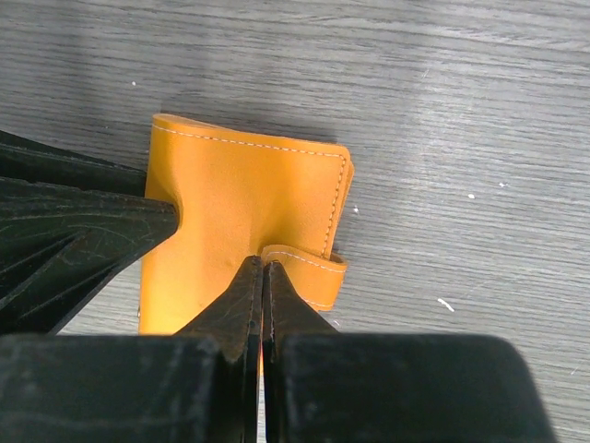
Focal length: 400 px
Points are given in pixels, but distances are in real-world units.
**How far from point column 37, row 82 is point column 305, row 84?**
0.103 m

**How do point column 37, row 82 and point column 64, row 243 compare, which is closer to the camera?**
Point column 64, row 243

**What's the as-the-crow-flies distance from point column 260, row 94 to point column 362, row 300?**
0.099 m

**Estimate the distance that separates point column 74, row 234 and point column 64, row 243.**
0.004 m

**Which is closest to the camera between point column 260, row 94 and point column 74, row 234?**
Point column 74, row 234

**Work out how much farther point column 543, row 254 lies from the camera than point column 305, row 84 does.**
0.024 m

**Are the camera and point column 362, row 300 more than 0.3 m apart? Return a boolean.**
False

